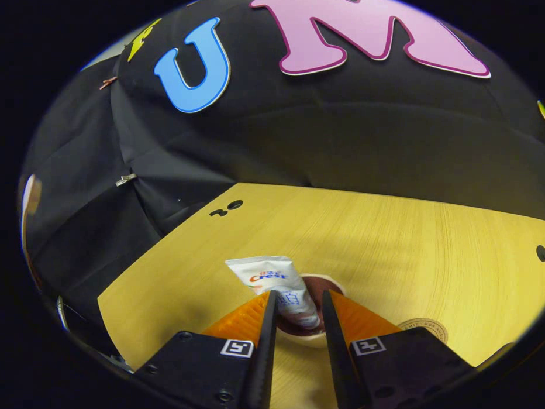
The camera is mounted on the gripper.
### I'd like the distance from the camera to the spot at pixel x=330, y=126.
0.329 metres

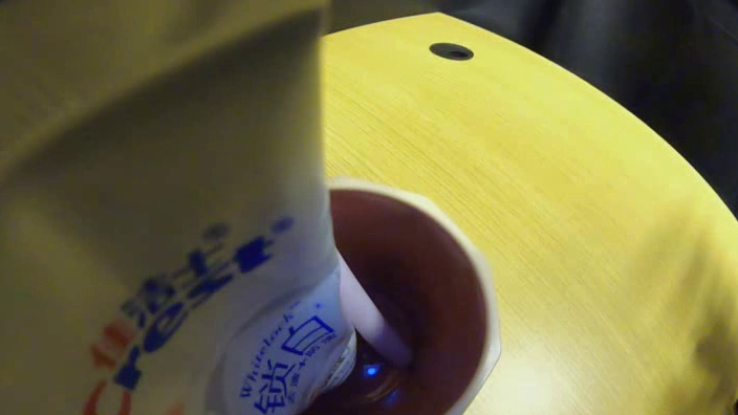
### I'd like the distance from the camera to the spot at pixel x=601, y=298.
0.190 metres

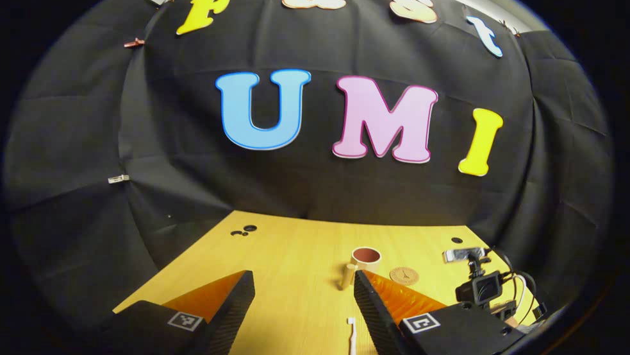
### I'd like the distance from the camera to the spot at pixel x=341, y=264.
0.544 metres

